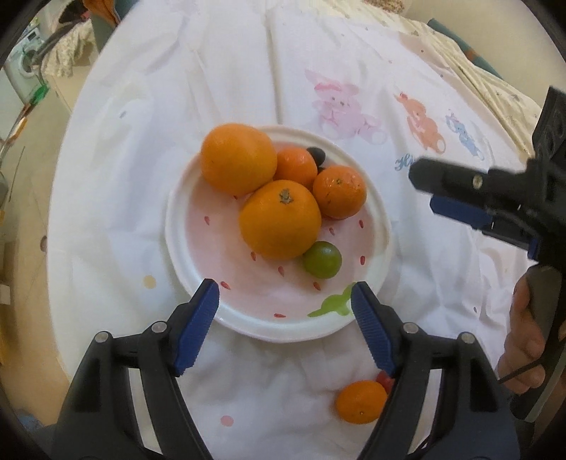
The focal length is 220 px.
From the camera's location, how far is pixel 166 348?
0.062 meters

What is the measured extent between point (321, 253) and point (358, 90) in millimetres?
289

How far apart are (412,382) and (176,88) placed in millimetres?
320

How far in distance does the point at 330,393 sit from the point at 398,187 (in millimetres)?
237

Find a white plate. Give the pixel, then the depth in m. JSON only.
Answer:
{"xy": [184, 255], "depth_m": 0.149}

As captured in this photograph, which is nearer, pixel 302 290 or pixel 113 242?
pixel 113 242

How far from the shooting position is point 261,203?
15.0 cm

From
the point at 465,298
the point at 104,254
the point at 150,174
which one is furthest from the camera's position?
the point at 465,298

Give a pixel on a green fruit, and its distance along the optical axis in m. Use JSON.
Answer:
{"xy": [322, 260], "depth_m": 0.171}

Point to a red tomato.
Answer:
(386,380)

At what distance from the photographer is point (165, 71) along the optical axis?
7.91 inches

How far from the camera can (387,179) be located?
0.240m

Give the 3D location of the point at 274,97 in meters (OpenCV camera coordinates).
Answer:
(-0.012, -0.164, 0.242)

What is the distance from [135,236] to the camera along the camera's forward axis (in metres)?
0.139

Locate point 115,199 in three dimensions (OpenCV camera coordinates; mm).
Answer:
(-136, -23, 135)

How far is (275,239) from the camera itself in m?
0.151

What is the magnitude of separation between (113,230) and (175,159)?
89mm

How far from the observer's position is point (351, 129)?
0.256 metres

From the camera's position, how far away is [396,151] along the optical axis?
25.6 centimetres

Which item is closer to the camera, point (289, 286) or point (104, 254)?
point (104, 254)
